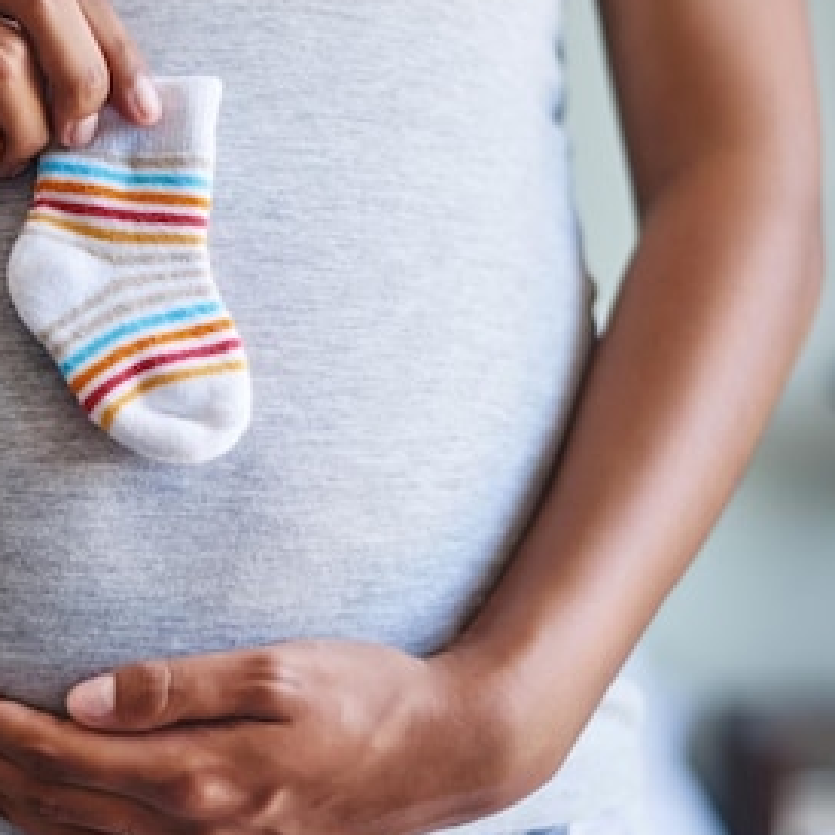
- Would a ruler show the striped baby sock at column 138, row 281 as wider than 3 in?
- no
- Depth reading at the striped baby sock at column 138, row 281, in inches?
- 31.2 in
